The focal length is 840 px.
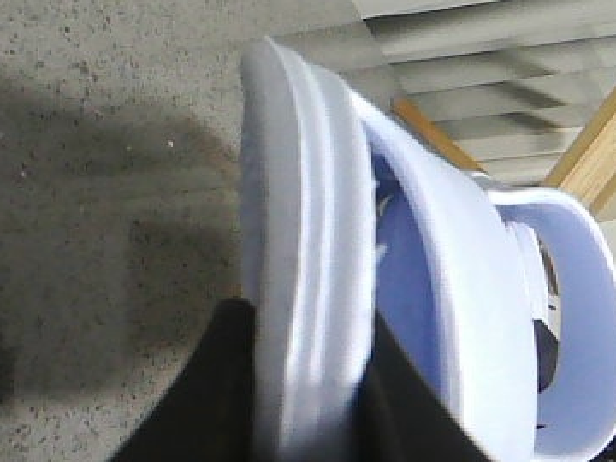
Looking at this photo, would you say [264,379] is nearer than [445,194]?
Yes

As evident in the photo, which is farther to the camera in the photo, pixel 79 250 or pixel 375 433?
pixel 79 250

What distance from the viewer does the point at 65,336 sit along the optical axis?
0.301 m

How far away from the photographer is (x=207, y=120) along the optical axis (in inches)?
16.99

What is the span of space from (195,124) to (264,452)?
339 millimetres

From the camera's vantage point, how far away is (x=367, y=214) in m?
0.101

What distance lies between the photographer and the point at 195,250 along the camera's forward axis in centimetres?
40.8

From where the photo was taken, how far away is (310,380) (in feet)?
0.303

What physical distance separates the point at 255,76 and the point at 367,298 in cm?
3.8

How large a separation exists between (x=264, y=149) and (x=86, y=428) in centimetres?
23.1

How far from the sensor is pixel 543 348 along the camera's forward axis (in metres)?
0.387

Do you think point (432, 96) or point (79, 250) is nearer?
point (79, 250)

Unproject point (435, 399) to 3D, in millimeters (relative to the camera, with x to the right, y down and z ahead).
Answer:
(13, 17, 92)

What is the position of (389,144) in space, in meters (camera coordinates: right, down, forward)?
(0.016, -0.017, 0.162)

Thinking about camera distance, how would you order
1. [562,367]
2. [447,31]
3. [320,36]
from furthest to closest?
[447,31] > [320,36] > [562,367]

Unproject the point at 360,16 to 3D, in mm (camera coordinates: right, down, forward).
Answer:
(51, -209, 804)

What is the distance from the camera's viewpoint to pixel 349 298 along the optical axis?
0.315 ft

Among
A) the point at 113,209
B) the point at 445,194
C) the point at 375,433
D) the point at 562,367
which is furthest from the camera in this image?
the point at 562,367

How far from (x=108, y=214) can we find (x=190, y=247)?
7.7 centimetres

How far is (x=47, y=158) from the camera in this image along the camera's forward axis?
0.294m

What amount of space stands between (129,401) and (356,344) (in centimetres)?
26.2

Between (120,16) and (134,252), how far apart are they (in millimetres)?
100

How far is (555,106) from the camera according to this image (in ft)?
3.783
